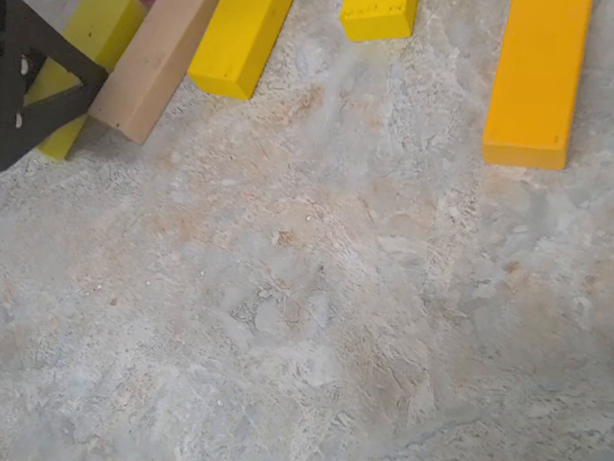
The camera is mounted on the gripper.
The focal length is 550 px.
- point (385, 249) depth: 0.217m
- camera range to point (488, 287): 0.195m
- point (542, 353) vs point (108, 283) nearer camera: Point (542, 353)
